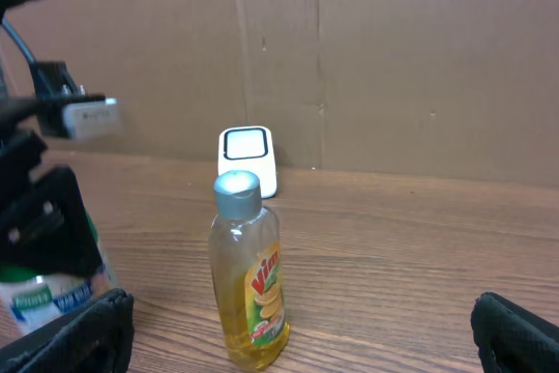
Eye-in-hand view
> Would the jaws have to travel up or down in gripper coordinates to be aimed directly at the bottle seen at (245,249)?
It's down in the gripper's frame.
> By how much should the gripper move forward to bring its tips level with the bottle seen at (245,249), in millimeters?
121 mm more.
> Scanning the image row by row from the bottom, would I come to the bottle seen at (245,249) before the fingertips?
No.
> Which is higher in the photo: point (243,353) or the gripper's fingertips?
In the photo, the gripper's fingertips appear higher than point (243,353).
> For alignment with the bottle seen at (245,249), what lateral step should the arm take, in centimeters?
Probably 4.7 cm to the left.
